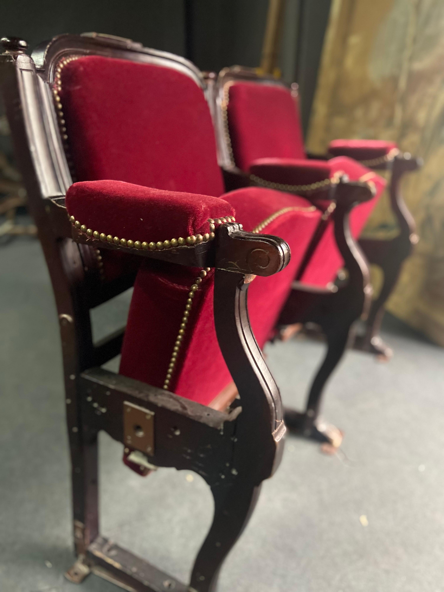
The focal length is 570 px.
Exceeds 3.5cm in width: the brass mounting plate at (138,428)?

yep

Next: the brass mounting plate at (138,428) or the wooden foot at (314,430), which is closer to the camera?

the brass mounting plate

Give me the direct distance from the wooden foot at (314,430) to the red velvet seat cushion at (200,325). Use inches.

31.2in

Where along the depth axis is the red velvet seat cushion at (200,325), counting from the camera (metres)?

0.843m

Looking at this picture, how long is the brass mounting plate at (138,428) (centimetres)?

9.6cm

